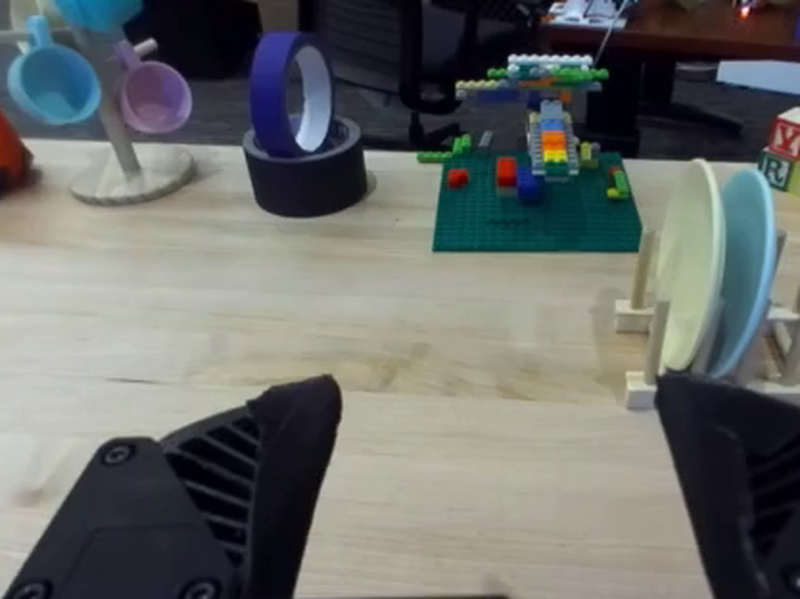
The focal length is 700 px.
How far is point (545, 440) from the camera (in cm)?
37.9
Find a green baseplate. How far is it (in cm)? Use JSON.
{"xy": [576, 221], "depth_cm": 54.8}
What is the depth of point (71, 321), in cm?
45.6
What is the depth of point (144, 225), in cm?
54.7
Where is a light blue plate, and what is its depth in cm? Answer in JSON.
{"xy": [747, 191], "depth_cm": 36.3}
